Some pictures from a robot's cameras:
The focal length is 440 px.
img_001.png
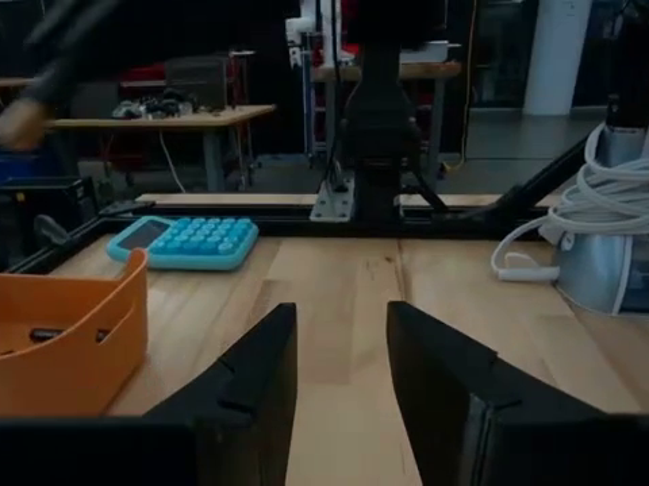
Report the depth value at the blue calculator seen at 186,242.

19 inches

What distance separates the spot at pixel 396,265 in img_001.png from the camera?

19 inches

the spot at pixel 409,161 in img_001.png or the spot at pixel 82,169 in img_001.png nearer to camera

The spot at pixel 409,161 in img_001.png

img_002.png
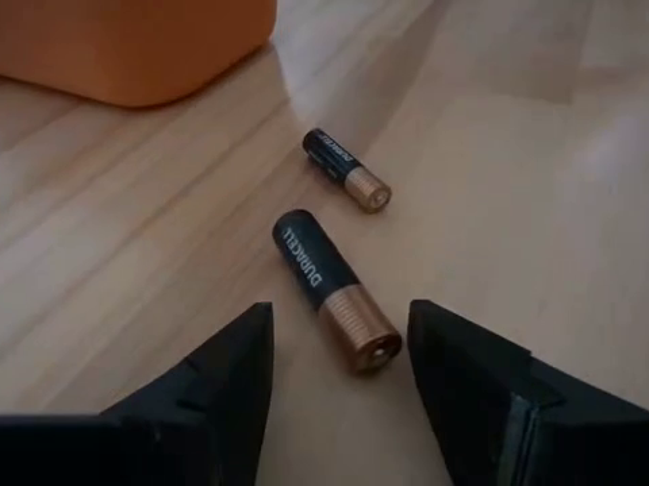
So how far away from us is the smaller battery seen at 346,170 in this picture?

6 inches

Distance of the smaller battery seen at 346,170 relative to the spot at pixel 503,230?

2 inches

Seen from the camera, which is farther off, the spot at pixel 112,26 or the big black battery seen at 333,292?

The spot at pixel 112,26

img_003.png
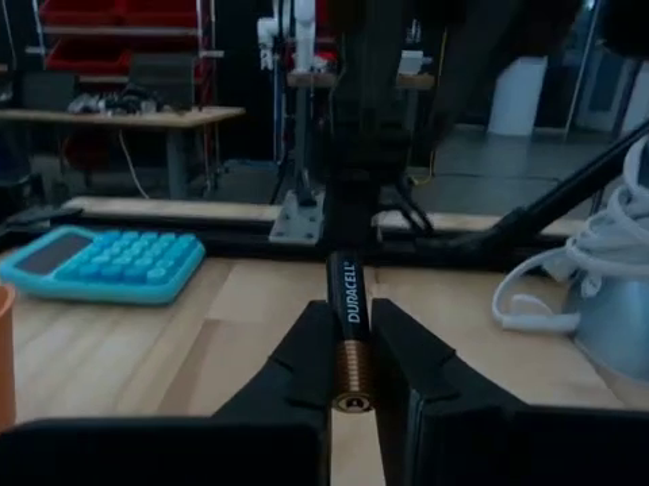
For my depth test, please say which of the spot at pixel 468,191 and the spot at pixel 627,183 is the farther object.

The spot at pixel 468,191

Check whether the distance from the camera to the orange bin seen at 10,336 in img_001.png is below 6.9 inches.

Nope

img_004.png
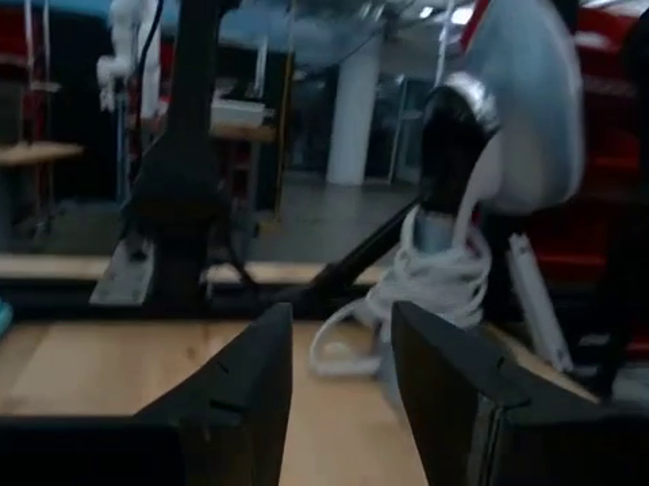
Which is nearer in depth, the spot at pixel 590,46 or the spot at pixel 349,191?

The spot at pixel 590,46

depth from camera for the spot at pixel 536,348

18 inches

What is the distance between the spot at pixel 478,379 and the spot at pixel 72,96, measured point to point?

139 inches

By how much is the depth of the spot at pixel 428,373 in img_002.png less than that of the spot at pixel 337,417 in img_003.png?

6 inches

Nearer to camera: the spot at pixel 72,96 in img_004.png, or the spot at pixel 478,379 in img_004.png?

The spot at pixel 478,379 in img_004.png

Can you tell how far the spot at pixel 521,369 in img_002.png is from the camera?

3 inches

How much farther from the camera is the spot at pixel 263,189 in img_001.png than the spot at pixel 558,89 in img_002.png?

123 inches

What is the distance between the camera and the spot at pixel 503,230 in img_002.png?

5 inches

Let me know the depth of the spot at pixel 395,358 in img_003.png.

3 inches

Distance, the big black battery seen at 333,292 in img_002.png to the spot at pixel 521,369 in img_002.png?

2 inches

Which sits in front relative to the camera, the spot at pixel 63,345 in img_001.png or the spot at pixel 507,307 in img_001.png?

The spot at pixel 63,345 in img_001.png

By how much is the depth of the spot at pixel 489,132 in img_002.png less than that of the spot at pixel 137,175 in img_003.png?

101 inches

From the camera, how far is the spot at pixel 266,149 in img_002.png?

7 inches

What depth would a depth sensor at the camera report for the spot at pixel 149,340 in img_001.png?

14 inches

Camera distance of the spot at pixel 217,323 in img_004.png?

17 inches

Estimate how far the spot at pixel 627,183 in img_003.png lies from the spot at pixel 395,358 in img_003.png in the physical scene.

11 inches

